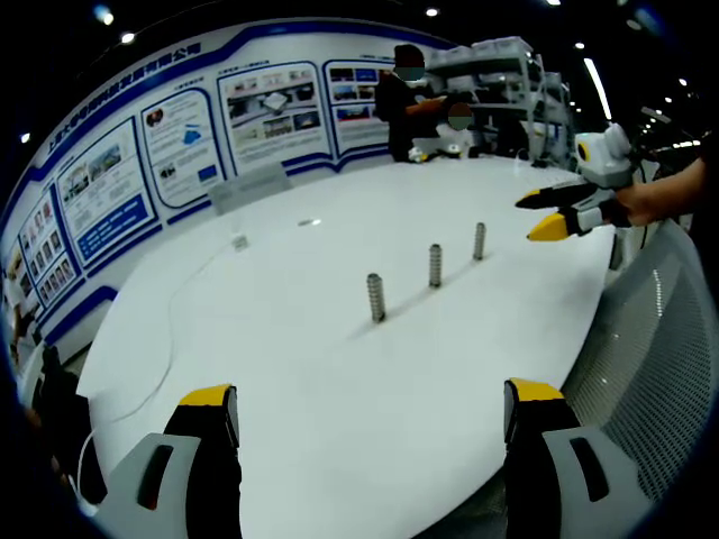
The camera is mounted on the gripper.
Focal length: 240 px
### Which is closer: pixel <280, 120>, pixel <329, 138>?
pixel <280, 120>

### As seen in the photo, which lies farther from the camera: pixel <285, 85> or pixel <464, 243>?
pixel <285, 85>

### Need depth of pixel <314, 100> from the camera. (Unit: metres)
roughly 1.79 meters

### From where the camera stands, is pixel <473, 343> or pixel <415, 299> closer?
pixel <473, 343>

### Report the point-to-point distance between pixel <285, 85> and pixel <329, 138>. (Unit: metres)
roughly 0.72 meters

